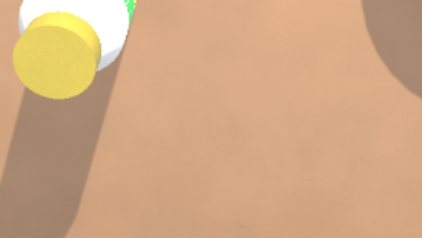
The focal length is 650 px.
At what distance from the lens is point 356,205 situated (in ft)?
1.302

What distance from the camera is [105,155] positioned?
0.381 metres

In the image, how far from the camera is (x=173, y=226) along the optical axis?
40.8 cm

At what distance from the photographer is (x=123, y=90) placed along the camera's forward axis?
14.05 inches

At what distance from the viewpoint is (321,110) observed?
36.2 cm

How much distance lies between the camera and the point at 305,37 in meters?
0.338

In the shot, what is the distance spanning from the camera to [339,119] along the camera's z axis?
1.196ft

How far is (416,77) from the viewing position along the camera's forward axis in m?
0.350
